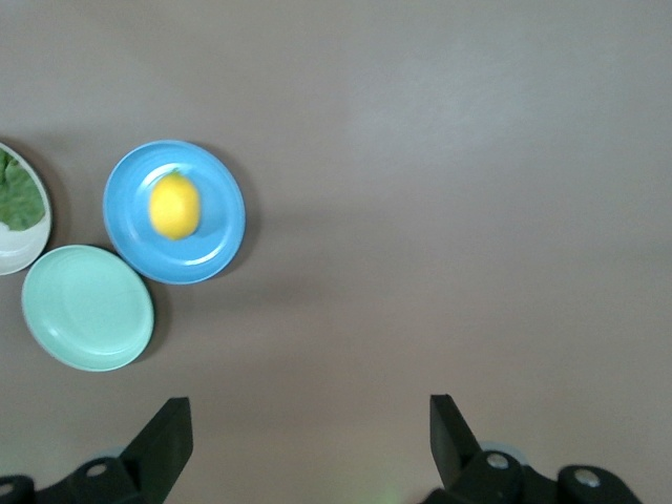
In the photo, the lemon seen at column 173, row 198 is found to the left of the gripper.
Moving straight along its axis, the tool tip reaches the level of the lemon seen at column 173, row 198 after 36 cm.
